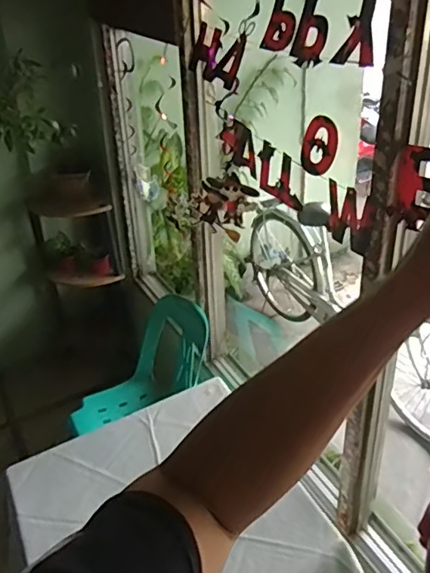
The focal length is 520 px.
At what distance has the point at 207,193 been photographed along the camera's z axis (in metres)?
1.45

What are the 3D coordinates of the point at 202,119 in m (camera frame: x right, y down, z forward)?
(-0.037, -0.492, 1.475)

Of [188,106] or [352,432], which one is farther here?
[188,106]

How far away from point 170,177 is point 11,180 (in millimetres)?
688

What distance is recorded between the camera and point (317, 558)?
3.888 feet

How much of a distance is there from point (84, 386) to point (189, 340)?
1.01 metres

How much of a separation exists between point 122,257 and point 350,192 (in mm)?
1602

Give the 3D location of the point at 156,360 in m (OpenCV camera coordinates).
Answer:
(-0.209, 0.260, 2.036)

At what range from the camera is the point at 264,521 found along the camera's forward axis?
124.3 cm

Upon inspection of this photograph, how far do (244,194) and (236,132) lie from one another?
170mm

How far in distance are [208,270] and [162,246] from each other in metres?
1.13

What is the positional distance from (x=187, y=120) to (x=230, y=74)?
1.256ft

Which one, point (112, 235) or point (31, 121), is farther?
point (112, 235)

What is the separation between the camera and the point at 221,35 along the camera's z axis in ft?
3.99

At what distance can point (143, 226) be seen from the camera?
2.39 m

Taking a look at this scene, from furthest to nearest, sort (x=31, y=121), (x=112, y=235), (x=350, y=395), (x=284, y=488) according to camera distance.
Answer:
(x=112, y=235) > (x=31, y=121) > (x=284, y=488) > (x=350, y=395)

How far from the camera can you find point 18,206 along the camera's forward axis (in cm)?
246.3

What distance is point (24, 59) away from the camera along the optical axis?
2.07 metres

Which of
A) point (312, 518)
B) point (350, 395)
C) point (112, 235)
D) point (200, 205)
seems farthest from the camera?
point (112, 235)

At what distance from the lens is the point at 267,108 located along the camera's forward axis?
2.71 meters

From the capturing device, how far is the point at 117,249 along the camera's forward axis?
95.35 inches

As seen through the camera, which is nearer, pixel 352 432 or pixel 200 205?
pixel 352 432

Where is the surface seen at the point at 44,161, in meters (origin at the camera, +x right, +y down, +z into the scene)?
(-0.710, -0.544, 2.247)
